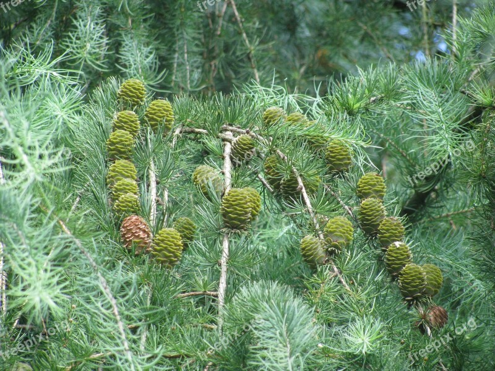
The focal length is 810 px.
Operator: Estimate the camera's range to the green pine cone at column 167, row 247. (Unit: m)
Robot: around 0.615 m
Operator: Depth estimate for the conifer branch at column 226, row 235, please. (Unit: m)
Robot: around 0.646 m
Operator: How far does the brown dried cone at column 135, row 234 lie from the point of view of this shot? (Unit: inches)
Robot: around 24.2 in
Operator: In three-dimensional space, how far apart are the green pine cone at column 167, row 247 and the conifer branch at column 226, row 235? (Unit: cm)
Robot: around 5.5 cm
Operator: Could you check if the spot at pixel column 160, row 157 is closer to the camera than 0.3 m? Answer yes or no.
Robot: no
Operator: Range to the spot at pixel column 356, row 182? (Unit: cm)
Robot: around 70.1 cm
